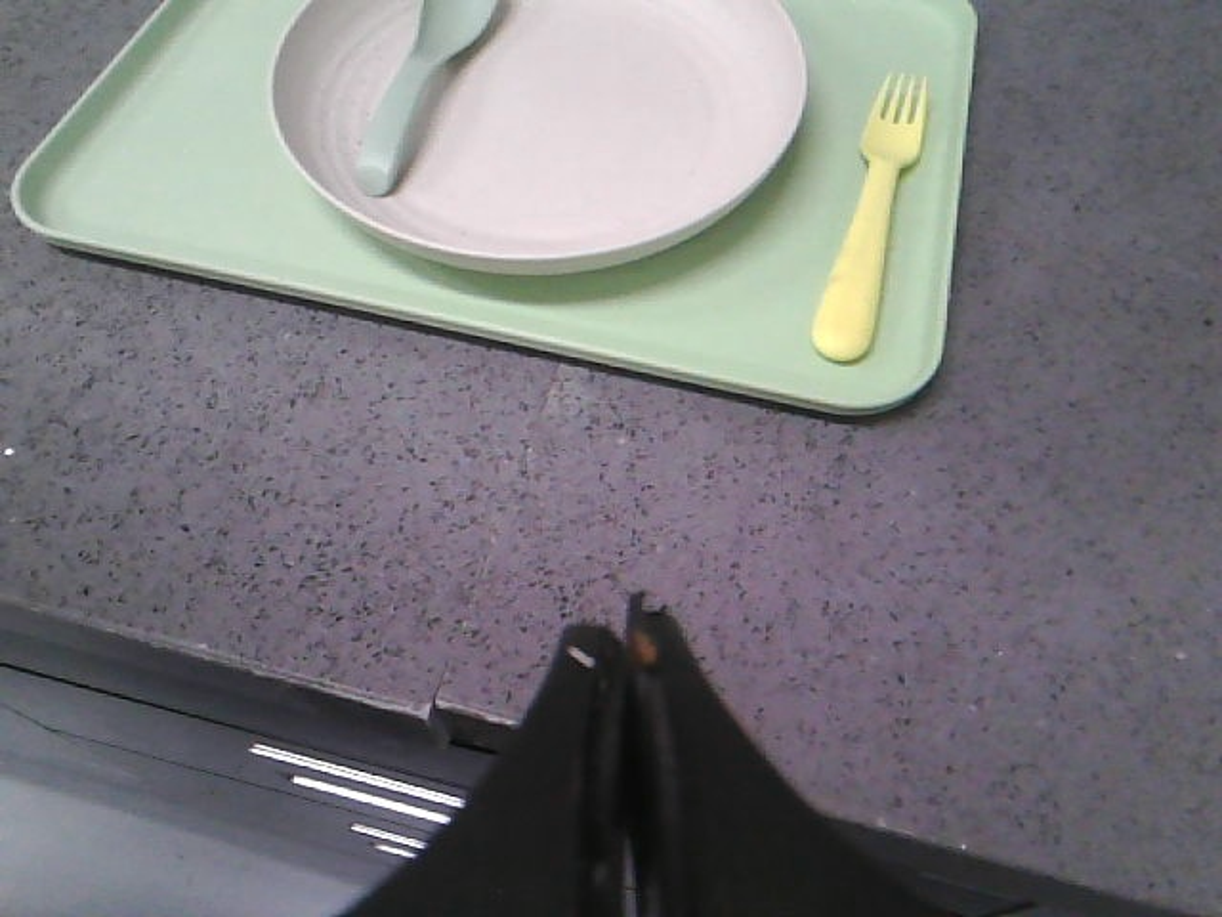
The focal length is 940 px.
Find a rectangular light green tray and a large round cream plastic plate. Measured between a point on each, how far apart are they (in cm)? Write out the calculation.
Rectangular light green tray: at (163, 170), depth ~ 40.4 cm
Large round cream plastic plate: at (600, 128), depth ~ 41.7 cm
Difference across the image ~ 18.8 cm
Depth difference = 41.7 - 40.4 = 1.3 cm
Distance = sqrt(difference across the image**2 + depth difference**2) = sqrt(18.8**2 + 1.3**2) = 18.8 cm
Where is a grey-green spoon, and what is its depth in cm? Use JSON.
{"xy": [396, 138], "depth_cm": 40.0}
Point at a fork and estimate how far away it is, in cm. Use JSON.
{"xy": [842, 333], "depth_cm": 34.8}
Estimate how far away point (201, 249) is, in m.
0.380
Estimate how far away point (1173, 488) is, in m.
0.323
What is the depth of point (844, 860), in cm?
6.6
